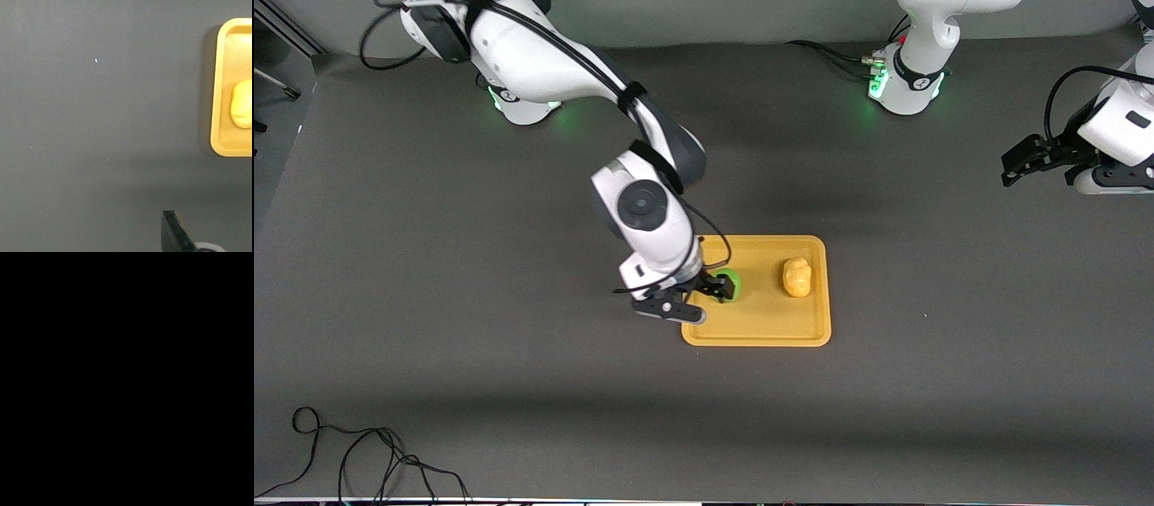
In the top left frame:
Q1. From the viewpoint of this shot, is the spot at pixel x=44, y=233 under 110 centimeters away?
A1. Yes

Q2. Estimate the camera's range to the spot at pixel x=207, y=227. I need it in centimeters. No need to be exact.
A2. 63 centimeters

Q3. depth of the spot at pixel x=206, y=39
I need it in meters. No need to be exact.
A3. 0.56 meters

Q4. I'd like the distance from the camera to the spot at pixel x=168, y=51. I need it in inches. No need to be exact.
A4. 22 inches

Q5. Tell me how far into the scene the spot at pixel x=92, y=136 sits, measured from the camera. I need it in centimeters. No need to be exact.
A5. 57 centimeters

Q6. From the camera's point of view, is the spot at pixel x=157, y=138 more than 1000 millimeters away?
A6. No

